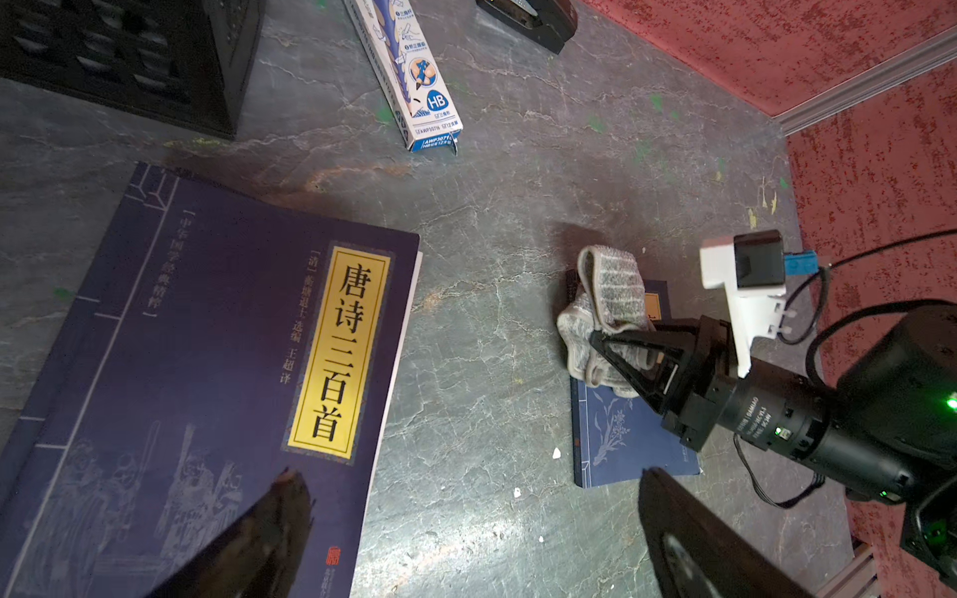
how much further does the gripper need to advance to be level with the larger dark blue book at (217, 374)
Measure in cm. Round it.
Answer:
Around 6cm.
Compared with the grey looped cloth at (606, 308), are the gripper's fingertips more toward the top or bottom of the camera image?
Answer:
Bottom.
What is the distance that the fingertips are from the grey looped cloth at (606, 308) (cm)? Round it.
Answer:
Around 23cm.
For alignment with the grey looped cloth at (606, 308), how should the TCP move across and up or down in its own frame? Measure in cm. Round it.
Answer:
11cm right, 5cm down.
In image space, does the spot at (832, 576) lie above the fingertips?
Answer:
No.
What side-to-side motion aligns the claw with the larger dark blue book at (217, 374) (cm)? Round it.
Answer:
12cm left.
